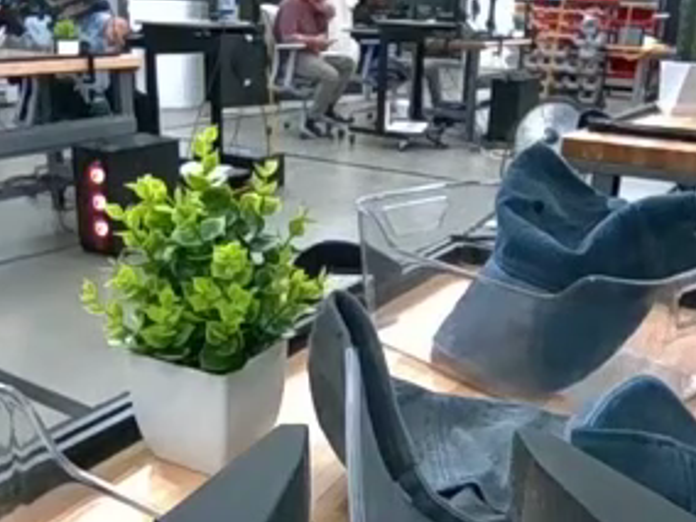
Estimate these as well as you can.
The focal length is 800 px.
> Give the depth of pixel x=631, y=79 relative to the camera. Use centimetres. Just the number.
530.7
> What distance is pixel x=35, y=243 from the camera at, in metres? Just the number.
3.749
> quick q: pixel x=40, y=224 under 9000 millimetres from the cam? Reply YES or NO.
YES
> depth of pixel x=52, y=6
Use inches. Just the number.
143.3
